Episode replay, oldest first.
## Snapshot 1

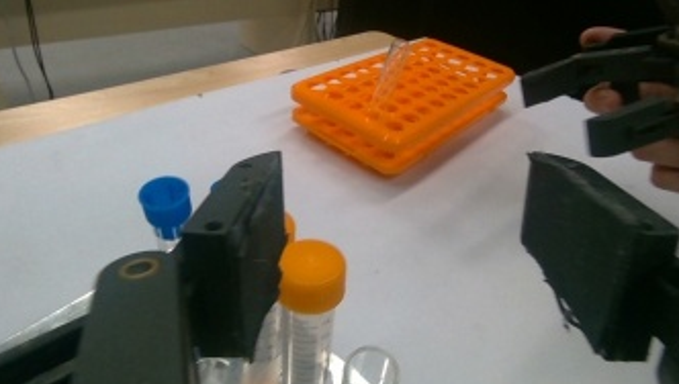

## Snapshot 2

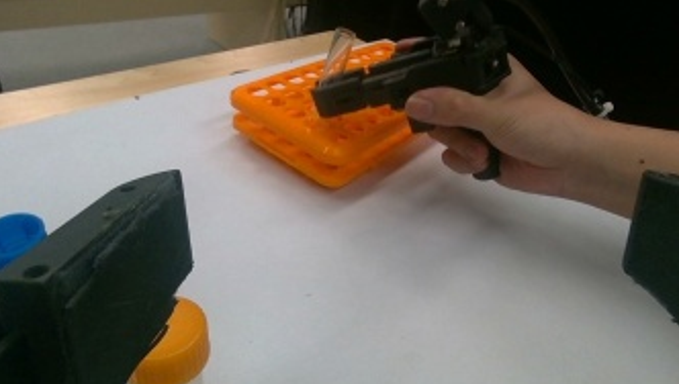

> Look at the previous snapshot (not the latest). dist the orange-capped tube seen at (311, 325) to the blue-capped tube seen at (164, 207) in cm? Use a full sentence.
From the orange-capped tube seen at (311, 325) to the blue-capped tube seen at (164, 207) it is 6.4 cm.
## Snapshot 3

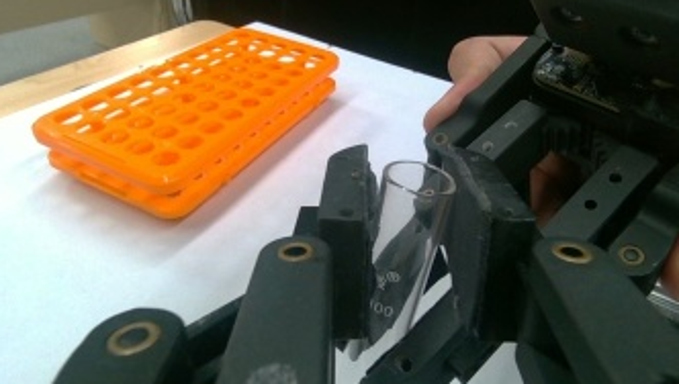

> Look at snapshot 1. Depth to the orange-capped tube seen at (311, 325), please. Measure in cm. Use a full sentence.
From where the picture was taken, the orange-capped tube seen at (311, 325) is about 12.9 cm away.
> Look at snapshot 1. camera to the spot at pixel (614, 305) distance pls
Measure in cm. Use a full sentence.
In camera coordinates, the spot at pixel (614, 305) has a depth of 7.3 cm.
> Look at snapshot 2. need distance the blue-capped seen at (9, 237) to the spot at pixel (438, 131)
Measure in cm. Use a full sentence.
distance from the blue-capped seen at (9, 237) to the spot at pixel (438, 131) is roughly 26.0 cm
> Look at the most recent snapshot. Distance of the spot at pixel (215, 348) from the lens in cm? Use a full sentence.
The depth of the spot at pixel (215, 348) is 7.2 cm.
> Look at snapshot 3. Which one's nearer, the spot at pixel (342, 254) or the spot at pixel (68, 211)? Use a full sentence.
Of the spot at pixel (342, 254) and the spot at pixel (68, 211), the camera is closer to the spot at pixel (342, 254).
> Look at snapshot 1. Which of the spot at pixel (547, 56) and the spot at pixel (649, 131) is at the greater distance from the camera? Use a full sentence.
Ranking the spot at pixel (547, 56) and the spot at pixel (649, 131) by depth, the farther comes out as the spot at pixel (547, 56).
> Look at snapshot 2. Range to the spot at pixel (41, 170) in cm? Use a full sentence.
The photo places the spot at pixel (41, 170) at a depth of 33.9 cm.
